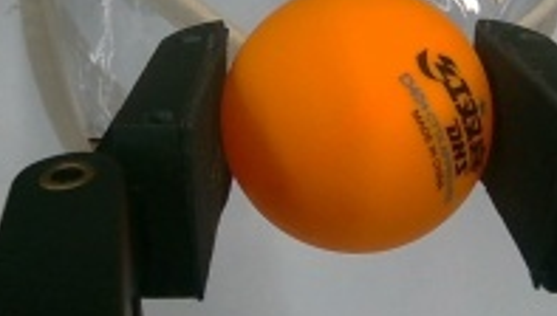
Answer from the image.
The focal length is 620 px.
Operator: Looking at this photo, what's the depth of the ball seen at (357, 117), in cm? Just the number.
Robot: 8.4
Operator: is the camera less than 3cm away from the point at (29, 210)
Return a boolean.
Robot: false
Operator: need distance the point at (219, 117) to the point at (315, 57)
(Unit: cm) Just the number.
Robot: 1.8
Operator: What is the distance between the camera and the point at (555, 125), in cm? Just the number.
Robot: 7.7
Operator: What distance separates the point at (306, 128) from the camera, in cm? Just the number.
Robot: 8.6
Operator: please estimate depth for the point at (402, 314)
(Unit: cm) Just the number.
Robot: 30.2
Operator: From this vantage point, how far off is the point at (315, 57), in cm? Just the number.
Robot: 8.8
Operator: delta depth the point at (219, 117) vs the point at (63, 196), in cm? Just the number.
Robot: 2.5
